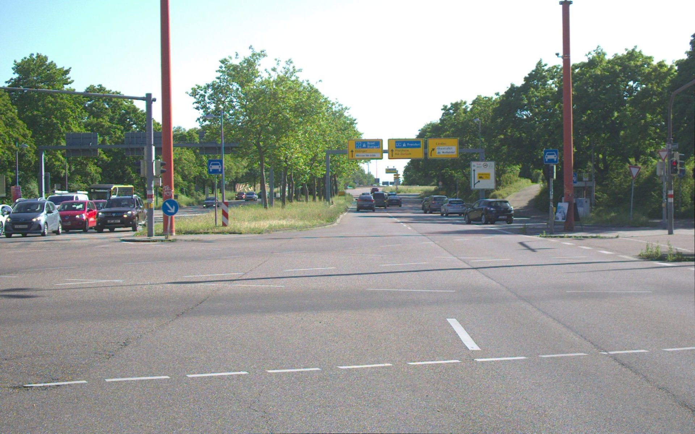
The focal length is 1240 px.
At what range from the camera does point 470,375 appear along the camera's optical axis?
432 inches

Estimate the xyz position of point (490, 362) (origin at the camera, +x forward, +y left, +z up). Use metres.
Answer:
(11.78, -1.38, -1.41)

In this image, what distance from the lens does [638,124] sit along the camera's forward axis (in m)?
73.9

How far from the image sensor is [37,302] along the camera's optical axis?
1790cm

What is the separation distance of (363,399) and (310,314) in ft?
21.3

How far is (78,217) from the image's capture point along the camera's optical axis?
56.8 metres

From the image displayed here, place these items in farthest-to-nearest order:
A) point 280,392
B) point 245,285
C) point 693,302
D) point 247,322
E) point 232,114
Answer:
point 232,114 → point 245,285 → point 693,302 → point 247,322 → point 280,392

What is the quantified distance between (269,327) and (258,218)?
41.2 m

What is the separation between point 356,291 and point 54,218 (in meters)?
33.2

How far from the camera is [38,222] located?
165 feet

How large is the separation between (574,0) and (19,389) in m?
47.6

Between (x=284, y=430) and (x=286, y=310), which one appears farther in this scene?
(x=286, y=310)

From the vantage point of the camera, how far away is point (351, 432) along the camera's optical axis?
8262mm

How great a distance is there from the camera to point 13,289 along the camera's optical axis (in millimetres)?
20498

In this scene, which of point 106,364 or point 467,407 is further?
point 106,364

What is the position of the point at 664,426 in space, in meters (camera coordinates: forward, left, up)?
(8.45, -2.17, -1.45)

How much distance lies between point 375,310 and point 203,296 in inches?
133

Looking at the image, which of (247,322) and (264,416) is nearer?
(264,416)

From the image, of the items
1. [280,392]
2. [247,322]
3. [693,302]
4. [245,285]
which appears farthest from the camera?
[245,285]

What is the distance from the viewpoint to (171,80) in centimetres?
4807

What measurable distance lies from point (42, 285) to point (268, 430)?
13646 millimetres

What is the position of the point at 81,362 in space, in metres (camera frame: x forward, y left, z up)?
(11.66, 2.48, -1.40)

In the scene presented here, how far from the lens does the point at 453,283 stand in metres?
21.7
